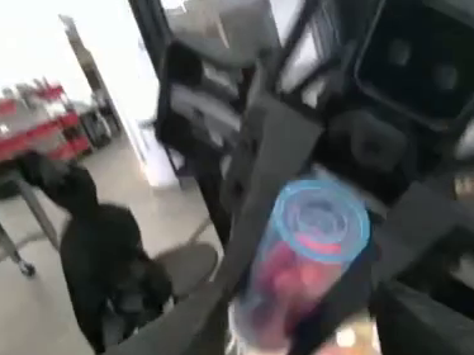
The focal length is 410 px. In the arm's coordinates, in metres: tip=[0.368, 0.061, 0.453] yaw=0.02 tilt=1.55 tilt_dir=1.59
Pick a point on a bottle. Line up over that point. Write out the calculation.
Bottle: pixel (297, 256)
Where the gripper would land: (310, 315)
Offset right in the picture ≈ 0.001 m
Offset up in the picture ≈ -0.016 m (as if seen from straight overhead; perspective puts the point's pixel above the landing spot)
Picture right, in the arm's axes = (cos(yaw), sin(yaw)) = (cos(0.02), sin(0.02)) = (1.000, 0.020)
Picture up, in the arm's axes = (-sin(yaw), cos(yaw)) = (-0.020, 1.000)
Move = offset right × picture right + offset up × picture up = 0.001 × (1.000, 0.020) + (-0.016) × (-0.020, 1.000) = (0.001, -0.016) m
Goal = tip + move = (0.368, 0.061) + (0.001, -0.016) = (0.369, 0.045) m
Distance to move = √(0.001² + (-0.016)²) = 0.016 m
Lined up before moving (within 0.02 m)? 0.016 < 0.02, so yes
